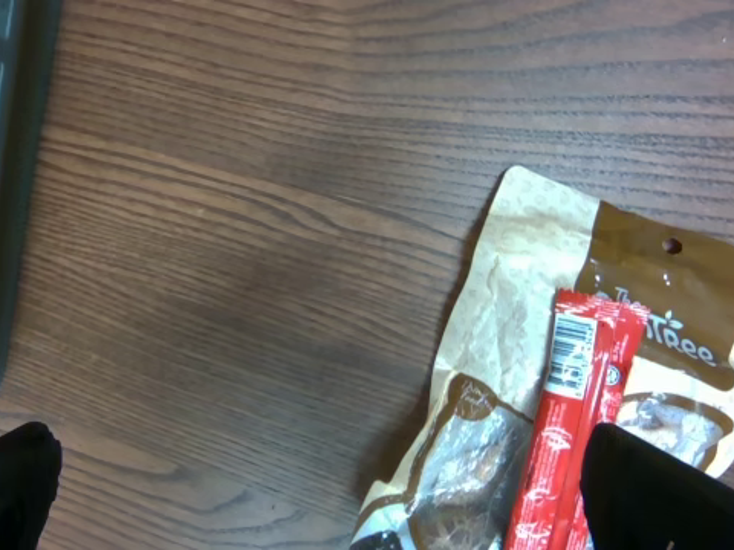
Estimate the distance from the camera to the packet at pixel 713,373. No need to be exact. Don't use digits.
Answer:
Twenty centimetres.
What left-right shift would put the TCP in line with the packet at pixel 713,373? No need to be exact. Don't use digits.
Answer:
Right: seventeen centimetres.
